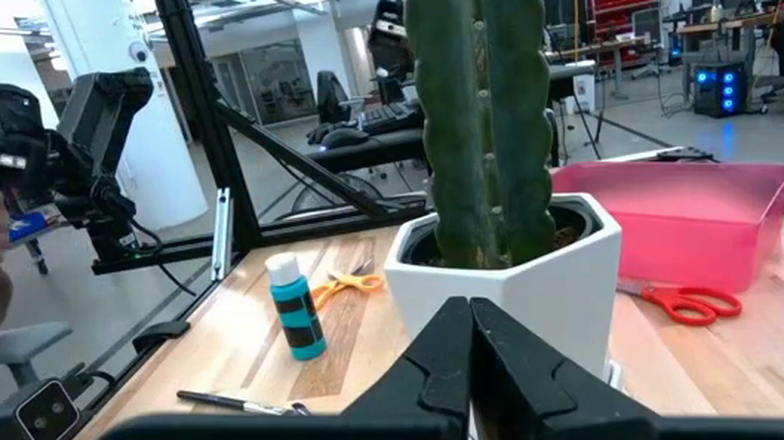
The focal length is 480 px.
If you swept your eyes up from the bottom edge of the picture, which of the cactus or the small paint bottle at (291, 291) would you come to first?
The small paint bottle

If a zoomed-in crop is centered on the cactus and I want it on the scissors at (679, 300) instead, which way do I slide the crop, right or left?
Right

Which half of the picture (left or right) would you mask so that the scissors stays visible?
Left

If the two were slid sideways, each keeping its distance from the camera, until they overlapped in the picture, which of the scissors or the cactus would be partly hidden?
The scissors

In the camera's view, which way would the cactus need to slide to line up with the small paint bottle at (291, 291): left or right?
Left

If a conveyor moved the small paint bottle at (291, 291) sideways until it reached the gripper, would it carry the small paint bottle at (291, 291) right or left in the camera image?
Right

